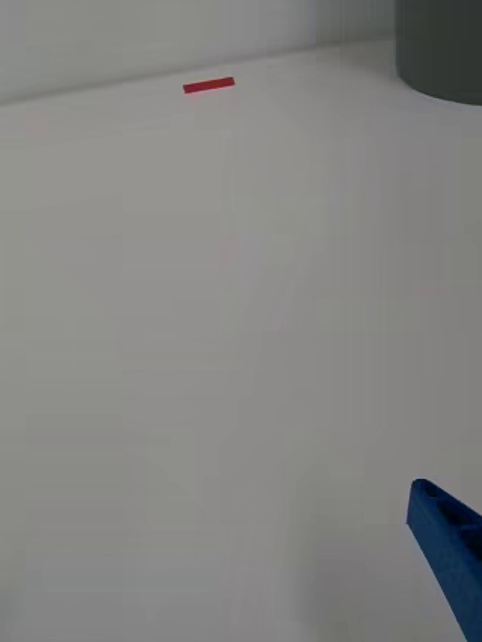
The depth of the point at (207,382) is 28.3 cm.
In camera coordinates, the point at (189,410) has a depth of 27.0 cm.
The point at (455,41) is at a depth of 43.6 cm.
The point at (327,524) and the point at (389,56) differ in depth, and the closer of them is the point at (327,524).
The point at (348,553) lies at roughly 21.1 cm from the camera.
